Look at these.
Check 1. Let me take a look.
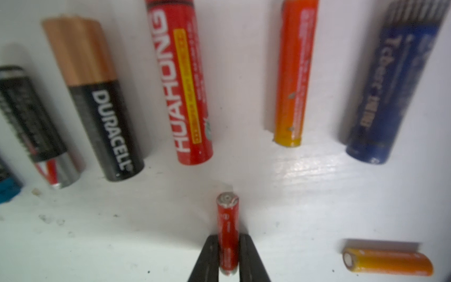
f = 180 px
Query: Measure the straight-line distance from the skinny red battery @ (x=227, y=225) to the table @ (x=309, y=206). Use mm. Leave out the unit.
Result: 40
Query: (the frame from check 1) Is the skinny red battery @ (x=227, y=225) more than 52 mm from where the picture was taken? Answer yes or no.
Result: Yes.
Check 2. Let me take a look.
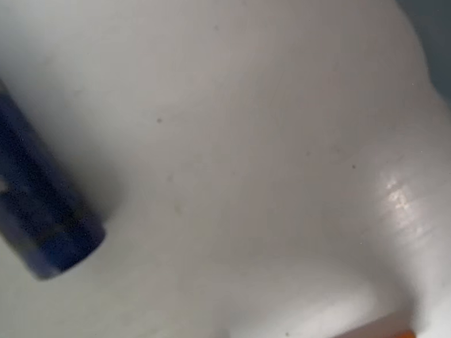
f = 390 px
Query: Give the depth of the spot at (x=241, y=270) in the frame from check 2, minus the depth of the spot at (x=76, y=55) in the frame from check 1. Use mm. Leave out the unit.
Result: 42
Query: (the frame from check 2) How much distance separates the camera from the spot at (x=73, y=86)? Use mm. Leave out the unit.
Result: 81
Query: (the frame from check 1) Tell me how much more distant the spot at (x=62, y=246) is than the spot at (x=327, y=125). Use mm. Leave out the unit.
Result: 27
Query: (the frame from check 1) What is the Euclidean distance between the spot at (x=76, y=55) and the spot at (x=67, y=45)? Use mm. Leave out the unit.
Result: 3
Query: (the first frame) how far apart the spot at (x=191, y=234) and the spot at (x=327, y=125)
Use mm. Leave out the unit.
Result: 81
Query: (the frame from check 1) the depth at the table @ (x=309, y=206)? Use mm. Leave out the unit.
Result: 84
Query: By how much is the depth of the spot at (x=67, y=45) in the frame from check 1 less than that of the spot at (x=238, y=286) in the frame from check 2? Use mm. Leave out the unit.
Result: 44
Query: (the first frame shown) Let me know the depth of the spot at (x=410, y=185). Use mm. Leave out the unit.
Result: 78
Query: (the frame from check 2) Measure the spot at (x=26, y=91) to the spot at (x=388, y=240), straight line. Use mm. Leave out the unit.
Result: 78
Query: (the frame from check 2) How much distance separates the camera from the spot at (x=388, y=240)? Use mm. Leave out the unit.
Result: 86
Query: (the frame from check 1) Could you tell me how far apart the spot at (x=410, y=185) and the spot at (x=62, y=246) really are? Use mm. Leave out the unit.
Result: 175
